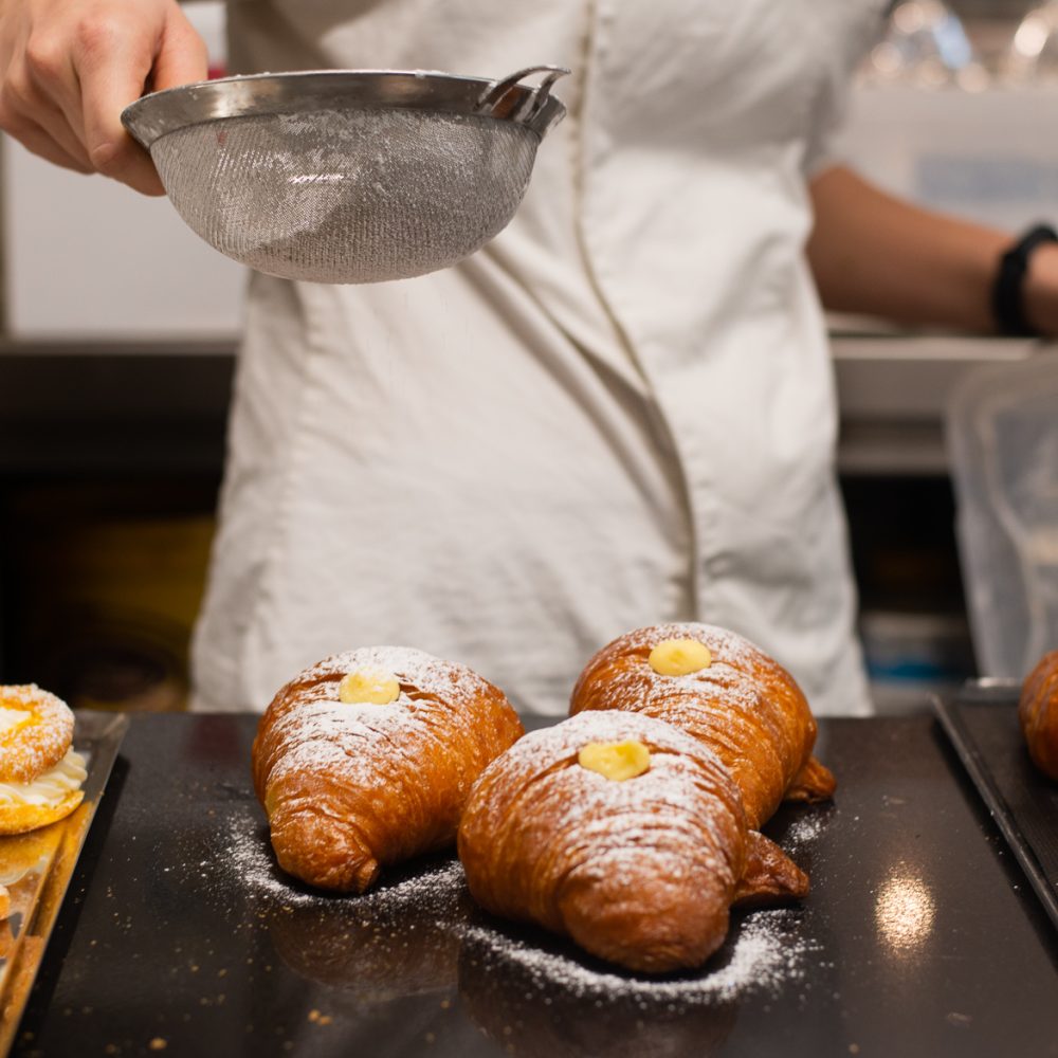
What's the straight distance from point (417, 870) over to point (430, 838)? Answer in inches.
Close to 0.5 in.
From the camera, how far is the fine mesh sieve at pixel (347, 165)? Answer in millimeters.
Maybe 726 mm.
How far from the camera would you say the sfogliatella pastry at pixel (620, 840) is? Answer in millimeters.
The depth is 658 mm.
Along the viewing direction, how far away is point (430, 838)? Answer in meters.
About 0.732 m from the camera.
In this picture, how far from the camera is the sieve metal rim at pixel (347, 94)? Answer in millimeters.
About 701 mm from the camera.
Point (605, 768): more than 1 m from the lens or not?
no
